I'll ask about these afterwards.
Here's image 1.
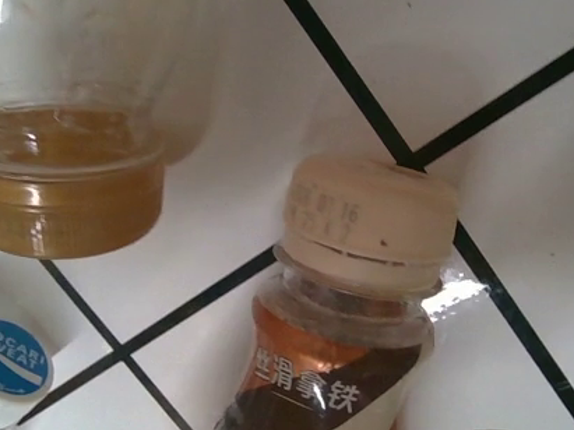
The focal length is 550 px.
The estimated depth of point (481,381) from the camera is 130 mm.
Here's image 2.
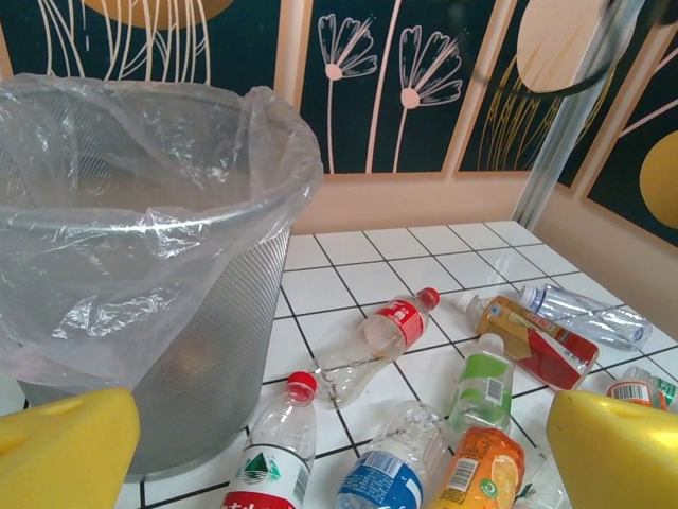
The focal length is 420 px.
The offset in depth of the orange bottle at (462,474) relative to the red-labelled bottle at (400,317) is -153 mm.
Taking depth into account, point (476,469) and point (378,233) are 495 mm apart.
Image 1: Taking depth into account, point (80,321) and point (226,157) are 72 mm apart.
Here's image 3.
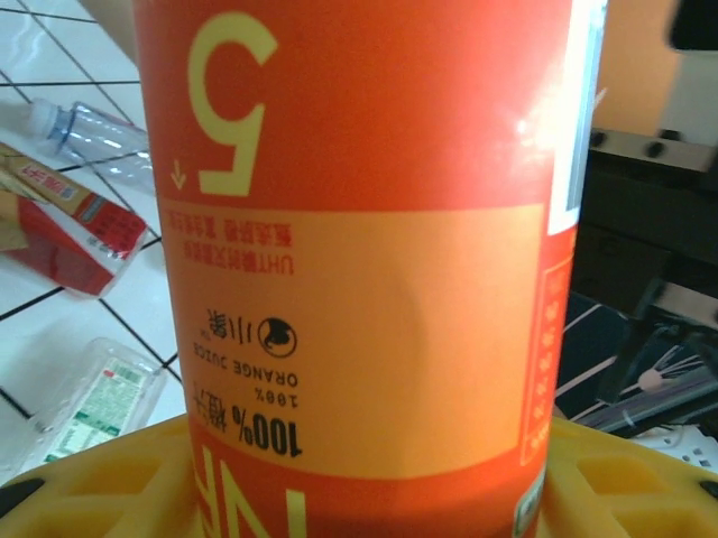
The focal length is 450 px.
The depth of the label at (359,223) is 44 mm.
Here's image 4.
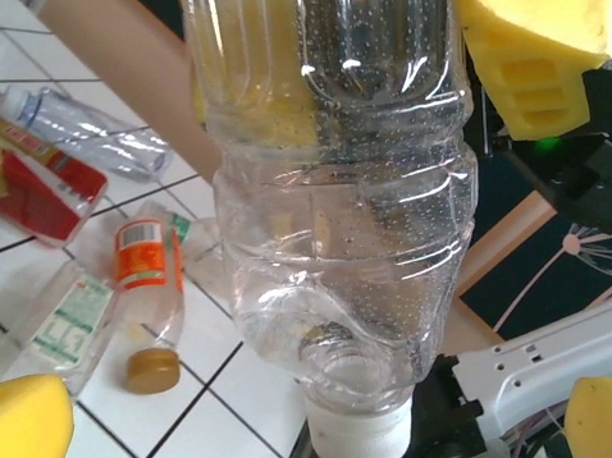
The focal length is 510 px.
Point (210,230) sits 639 mm from the camera.
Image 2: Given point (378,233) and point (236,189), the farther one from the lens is point (378,233).
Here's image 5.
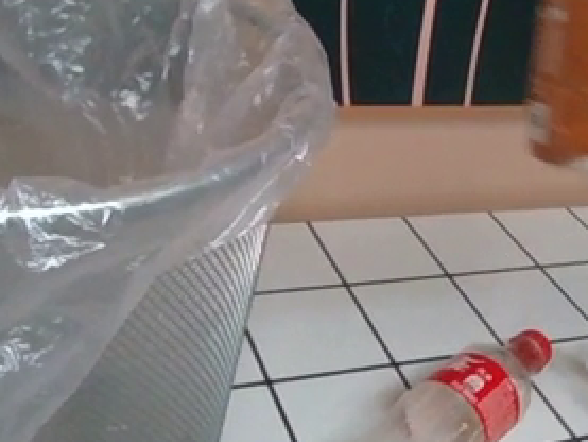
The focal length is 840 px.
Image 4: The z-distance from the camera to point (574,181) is 251 mm.
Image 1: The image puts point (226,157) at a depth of 130 mm.
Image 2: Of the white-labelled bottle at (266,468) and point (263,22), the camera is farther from point (263,22).
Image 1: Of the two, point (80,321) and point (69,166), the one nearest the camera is point (69,166).
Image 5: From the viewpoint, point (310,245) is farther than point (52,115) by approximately 328 mm.
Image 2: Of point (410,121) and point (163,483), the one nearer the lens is point (163,483).
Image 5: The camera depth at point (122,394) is 313 mm.
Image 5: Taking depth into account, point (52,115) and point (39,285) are 206 mm apart.
